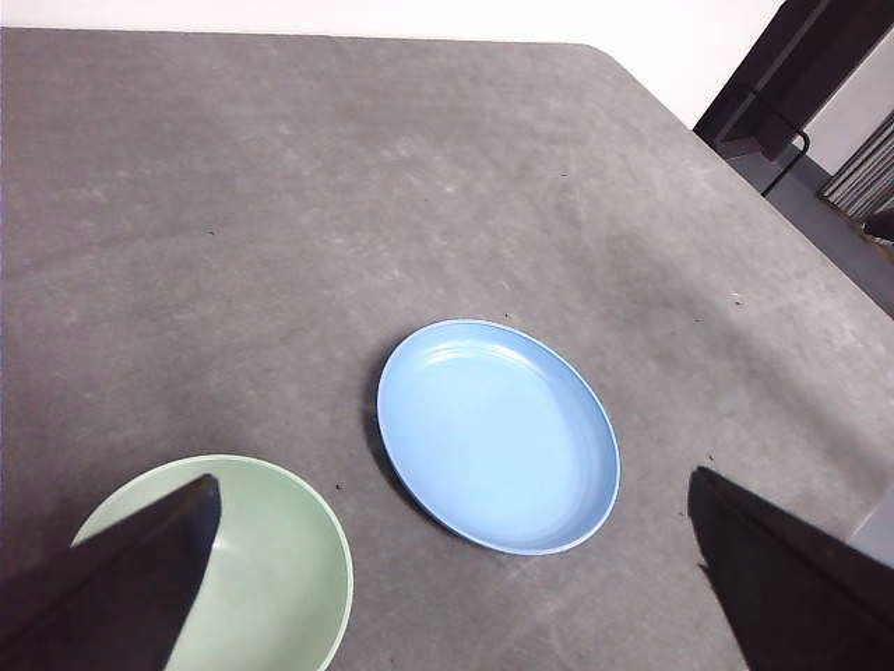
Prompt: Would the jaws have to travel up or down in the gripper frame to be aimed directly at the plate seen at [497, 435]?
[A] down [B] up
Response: A

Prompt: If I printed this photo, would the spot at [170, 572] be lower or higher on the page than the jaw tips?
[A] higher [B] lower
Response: B

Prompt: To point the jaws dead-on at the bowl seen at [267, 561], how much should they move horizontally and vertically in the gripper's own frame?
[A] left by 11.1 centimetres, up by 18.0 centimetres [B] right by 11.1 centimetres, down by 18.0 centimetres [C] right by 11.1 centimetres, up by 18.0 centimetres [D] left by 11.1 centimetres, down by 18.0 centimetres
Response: D

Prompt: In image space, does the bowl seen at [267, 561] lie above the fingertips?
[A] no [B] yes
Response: A

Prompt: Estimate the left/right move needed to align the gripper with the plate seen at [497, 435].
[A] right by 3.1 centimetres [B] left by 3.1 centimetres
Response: A

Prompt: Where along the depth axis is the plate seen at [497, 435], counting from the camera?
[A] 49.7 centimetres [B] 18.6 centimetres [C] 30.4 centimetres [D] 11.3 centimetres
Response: A

